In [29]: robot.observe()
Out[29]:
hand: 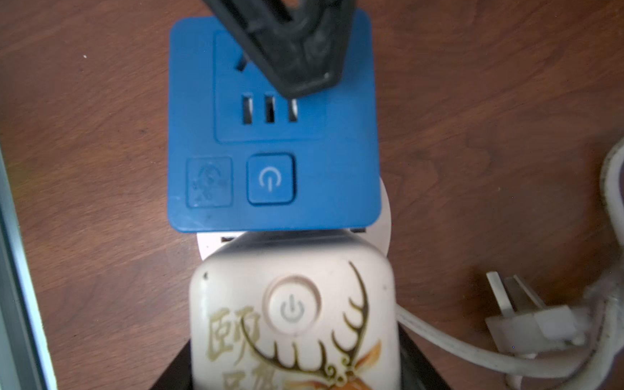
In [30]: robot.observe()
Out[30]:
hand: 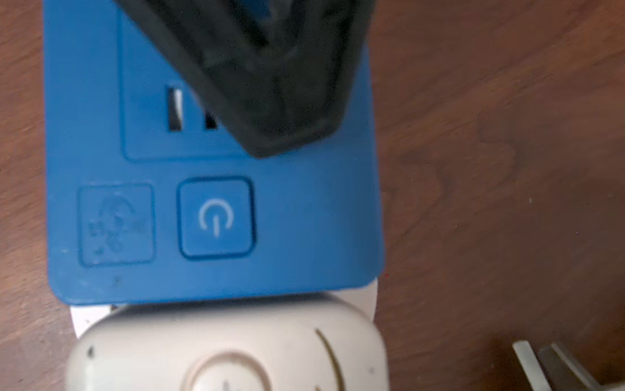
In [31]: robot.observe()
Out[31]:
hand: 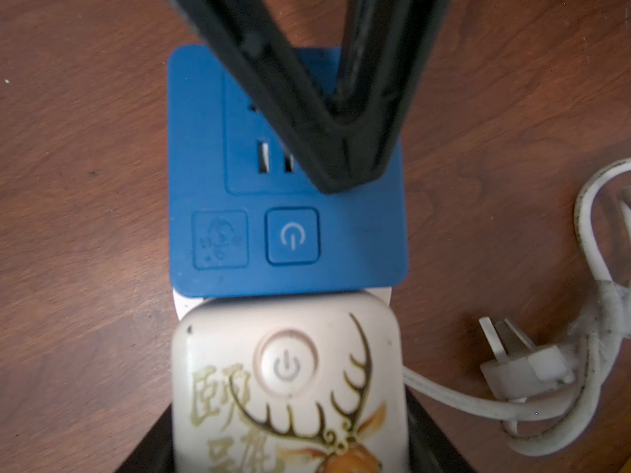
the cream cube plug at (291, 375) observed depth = 6cm
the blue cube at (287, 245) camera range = 7cm
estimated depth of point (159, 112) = 14cm
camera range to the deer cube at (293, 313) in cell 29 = 6cm
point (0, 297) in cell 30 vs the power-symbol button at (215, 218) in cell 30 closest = the power-symbol button at (215, 218) in cell 30
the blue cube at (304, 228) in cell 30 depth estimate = 7cm
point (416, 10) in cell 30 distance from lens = 17cm
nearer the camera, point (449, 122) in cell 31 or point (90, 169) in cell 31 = point (90, 169) in cell 31
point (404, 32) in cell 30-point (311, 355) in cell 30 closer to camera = point (311, 355) in cell 30
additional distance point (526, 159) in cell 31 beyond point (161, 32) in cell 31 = 3cm
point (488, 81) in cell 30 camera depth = 17cm
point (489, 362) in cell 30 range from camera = 16cm
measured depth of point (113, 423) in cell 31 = 13cm
